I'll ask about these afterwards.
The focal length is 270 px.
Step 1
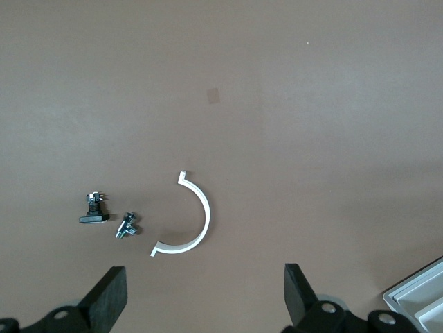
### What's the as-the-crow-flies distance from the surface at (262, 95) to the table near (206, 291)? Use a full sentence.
The distance from the surface at (262, 95) to the table near (206, 291) is 43.8 cm.

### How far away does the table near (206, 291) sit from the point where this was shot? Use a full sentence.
In this image, the depth of the table near (206, 291) is roughly 59.3 cm.

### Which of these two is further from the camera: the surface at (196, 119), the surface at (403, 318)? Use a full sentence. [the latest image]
From the camera's viewpoint, the farther of the surface at (196, 119) and the surface at (403, 318) is the surface at (196, 119).

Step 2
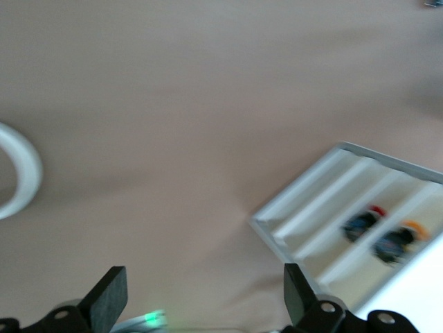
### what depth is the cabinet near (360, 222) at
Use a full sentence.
The distance from the camera to the cabinet near (360, 222) is 48.2 cm.

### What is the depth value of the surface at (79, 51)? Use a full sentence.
The camera sees the surface at (79, 51) at a depth of 38.1 cm.

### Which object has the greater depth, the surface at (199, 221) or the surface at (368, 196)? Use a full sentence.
In this photo, of the surface at (199, 221) and the surface at (368, 196), the more distant one is the surface at (199, 221).

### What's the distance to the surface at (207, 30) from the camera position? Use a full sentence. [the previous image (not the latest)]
As far as I can tell, the surface at (207, 30) is 53.4 cm from the camera.

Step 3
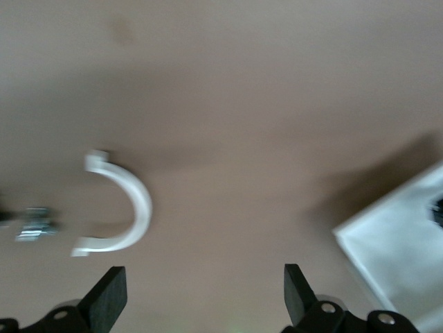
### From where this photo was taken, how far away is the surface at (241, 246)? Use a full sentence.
As far as I can tell, the surface at (241, 246) is 50.0 cm from the camera.

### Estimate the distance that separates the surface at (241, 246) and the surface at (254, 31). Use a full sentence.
The distance of the surface at (241, 246) from the surface at (254, 31) is about 35.7 cm.

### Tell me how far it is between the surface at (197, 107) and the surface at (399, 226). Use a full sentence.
The Euclidean distance from the surface at (197, 107) to the surface at (399, 226) measures 42.5 cm.

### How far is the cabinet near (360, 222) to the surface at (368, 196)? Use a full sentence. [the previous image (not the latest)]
distance from the cabinet near (360, 222) to the surface at (368, 196) is roughly 5.1 cm

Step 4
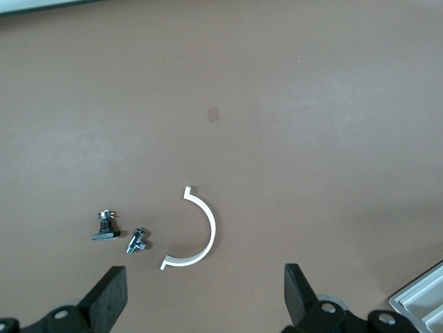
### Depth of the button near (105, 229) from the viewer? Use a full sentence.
The distance from the camera to the button near (105, 229) is 59.4 cm.

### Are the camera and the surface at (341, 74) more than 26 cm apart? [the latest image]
yes

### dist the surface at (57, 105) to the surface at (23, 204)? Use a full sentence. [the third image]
Going straight from the surface at (57, 105) to the surface at (23, 204) covers 17.8 cm.

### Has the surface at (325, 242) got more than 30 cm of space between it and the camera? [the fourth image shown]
yes

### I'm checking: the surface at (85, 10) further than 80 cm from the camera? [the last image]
no

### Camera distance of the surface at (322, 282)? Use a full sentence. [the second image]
The surface at (322, 282) sits 43.9 cm from the camera.

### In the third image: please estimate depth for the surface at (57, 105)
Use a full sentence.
The distance between the lens and the surface at (57, 105) is 35.6 cm.

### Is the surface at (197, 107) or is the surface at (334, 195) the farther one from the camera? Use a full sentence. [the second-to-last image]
Comparing the surface at (197, 107) with the surface at (334, 195), the object at greater depth is the surface at (334, 195).

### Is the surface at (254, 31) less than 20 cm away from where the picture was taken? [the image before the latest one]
no

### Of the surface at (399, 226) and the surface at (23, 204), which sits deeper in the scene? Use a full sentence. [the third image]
Looking at the surface at (399, 226) and the surface at (23, 204), the one further back is the surface at (399, 226).

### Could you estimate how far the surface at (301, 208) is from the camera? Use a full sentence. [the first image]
The surface at (301, 208) lies at roughly 56.6 cm from the camera.

